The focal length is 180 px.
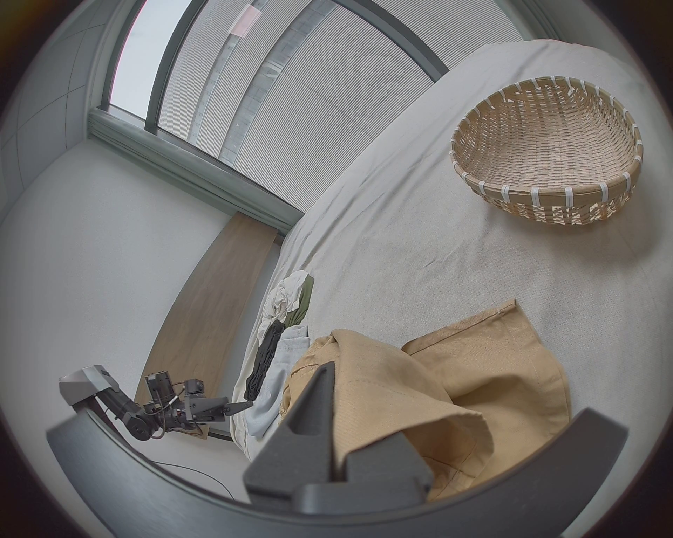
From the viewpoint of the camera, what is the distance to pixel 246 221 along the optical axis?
1.358m

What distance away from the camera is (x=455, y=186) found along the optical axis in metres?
0.278

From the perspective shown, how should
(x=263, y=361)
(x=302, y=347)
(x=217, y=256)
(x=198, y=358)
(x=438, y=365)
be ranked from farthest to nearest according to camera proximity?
(x=217, y=256), (x=198, y=358), (x=263, y=361), (x=302, y=347), (x=438, y=365)

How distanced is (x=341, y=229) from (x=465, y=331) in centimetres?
49.6

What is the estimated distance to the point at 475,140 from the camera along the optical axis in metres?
0.217

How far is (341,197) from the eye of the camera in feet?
2.606

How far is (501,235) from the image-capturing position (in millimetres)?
180

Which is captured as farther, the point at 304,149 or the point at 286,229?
the point at 286,229

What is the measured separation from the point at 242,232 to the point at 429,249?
1353 mm

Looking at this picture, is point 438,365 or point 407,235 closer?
point 438,365

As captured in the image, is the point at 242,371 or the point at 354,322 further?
the point at 242,371

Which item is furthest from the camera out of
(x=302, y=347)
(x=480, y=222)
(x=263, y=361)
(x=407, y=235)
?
(x=263, y=361)

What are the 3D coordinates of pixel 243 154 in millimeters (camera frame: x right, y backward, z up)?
(-692, -1125, 852)

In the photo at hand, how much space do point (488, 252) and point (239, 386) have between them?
98.4cm

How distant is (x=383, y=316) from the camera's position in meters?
0.300

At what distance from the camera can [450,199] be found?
0.278 meters

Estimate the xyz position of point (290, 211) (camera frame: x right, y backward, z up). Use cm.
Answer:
(-35.8, -135.7, 45.5)

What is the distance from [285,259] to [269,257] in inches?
14.17

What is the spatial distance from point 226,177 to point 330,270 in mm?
1175

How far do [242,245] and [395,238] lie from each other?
1.186 metres

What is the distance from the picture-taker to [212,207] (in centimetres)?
129.6

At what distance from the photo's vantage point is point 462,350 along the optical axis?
0.167 meters

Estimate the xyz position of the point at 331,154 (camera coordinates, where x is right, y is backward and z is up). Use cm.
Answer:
(-3.0, -110.4, 77.8)
